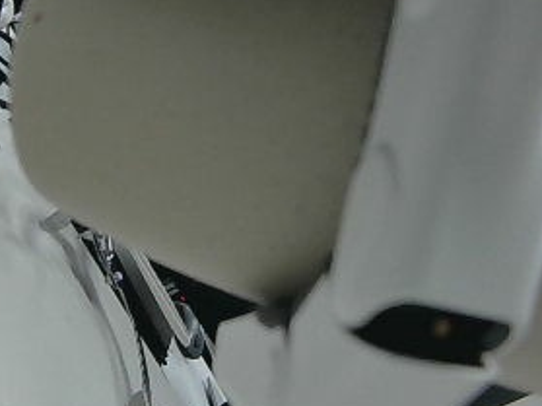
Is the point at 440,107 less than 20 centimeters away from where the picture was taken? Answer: Yes.
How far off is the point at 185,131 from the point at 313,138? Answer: 1.6 centimeters.
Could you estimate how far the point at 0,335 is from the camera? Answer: 39.7 centimeters.
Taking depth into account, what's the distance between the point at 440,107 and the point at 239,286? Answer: 4.9 centimeters.
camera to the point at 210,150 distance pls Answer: 10.9 centimeters.
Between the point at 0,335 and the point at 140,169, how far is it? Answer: 30.7 centimeters.
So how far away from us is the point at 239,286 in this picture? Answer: 12.0 centimeters.
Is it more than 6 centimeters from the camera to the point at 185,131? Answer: Yes.
